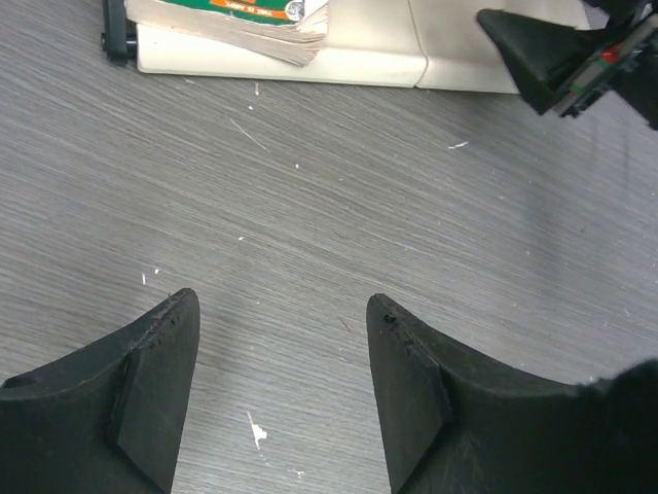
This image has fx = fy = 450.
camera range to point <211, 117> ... 31.4 cm.
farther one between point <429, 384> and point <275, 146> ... Point <275, 146>.
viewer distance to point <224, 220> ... 30.0 cm.
